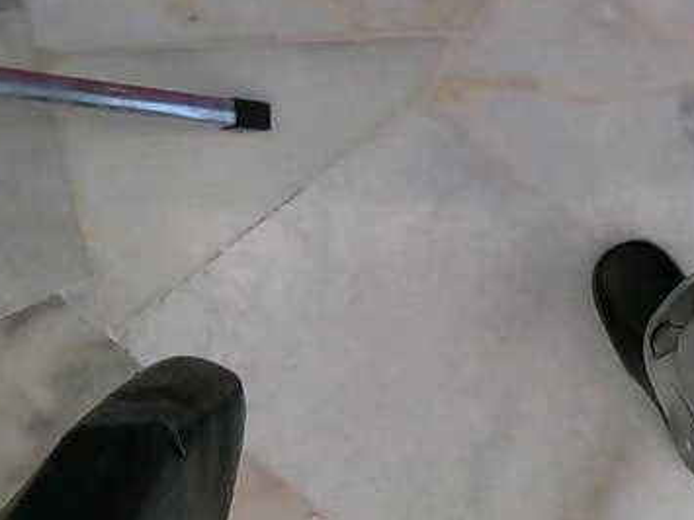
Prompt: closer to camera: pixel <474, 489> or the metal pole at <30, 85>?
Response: the metal pole at <30, 85>

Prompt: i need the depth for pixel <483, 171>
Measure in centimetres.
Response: around 60.7 cm

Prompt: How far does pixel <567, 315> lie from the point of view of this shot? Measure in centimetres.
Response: around 59.4 cm

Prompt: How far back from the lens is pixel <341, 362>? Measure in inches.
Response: around 25.1 in

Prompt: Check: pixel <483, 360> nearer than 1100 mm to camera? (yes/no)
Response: yes

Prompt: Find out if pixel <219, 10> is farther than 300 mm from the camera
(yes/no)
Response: yes

